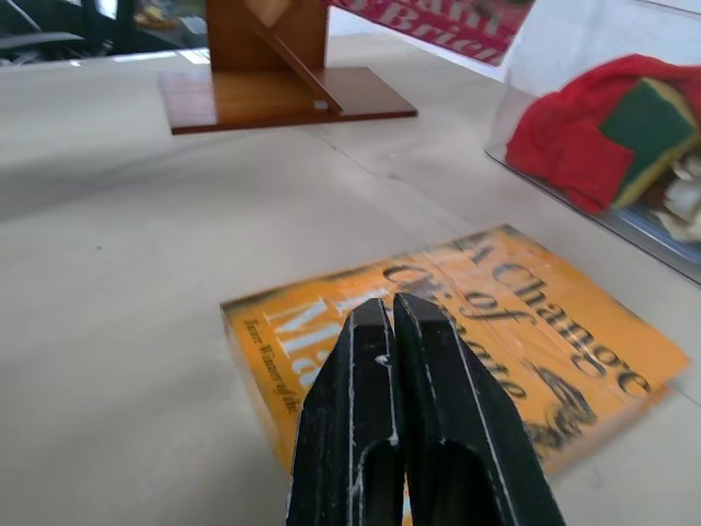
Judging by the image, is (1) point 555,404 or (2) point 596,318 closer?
(1) point 555,404

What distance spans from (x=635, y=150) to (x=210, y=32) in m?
0.513

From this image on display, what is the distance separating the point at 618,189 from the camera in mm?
365

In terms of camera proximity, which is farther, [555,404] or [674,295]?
[674,295]

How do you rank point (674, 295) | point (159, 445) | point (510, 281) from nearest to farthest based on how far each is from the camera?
point (159, 445) → point (510, 281) → point (674, 295)

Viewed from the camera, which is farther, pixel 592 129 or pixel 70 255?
pixel 592 129

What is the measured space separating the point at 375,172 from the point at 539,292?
20.5cm

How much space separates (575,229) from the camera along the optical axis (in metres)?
0.382

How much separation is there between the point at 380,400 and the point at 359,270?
0.217 metres

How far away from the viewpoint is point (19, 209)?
1.105 ft

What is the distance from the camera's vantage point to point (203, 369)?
9.63 inches

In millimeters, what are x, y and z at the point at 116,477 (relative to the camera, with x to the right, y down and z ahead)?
(-106, 99, 196)

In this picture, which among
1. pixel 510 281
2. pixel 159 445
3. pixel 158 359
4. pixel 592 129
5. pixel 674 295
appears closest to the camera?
pixel 159 445

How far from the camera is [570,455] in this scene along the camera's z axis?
0.677 feet

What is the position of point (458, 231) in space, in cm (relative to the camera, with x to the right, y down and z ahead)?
(9.5, -2.7, 36.2)

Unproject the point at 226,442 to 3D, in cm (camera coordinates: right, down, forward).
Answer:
(-6.0, 9.0, 21.5)

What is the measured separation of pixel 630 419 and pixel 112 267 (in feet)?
1.123

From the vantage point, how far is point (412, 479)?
0.066 meters

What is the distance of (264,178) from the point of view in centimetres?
40.1

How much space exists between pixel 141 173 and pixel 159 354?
21.2 cm

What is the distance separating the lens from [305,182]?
0.399 meters

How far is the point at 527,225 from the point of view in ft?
1.247

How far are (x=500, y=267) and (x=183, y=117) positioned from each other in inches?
14.76
